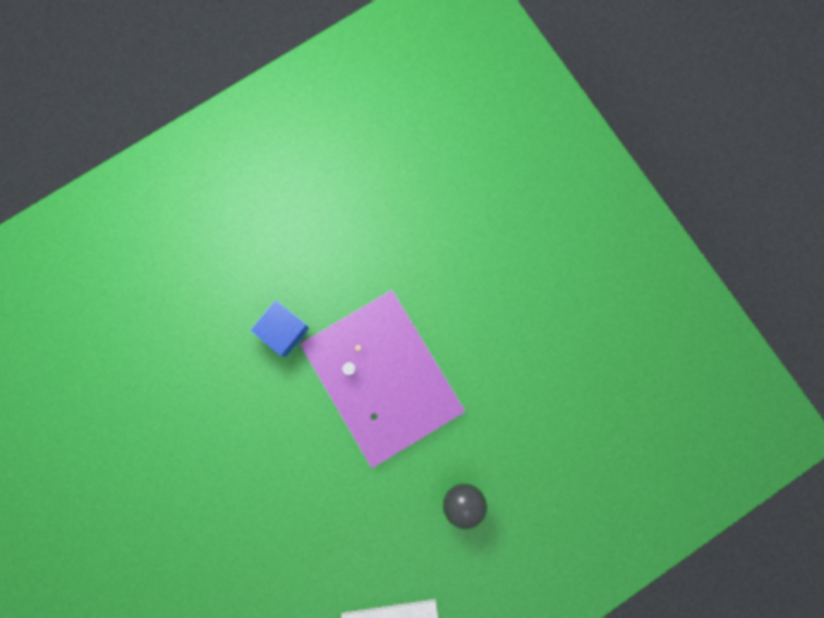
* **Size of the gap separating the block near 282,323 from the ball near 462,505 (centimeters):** 28
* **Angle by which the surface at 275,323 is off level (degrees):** 0
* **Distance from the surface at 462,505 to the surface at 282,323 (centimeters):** 32
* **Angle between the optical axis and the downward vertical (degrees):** 8
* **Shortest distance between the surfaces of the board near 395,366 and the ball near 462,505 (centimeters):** 7
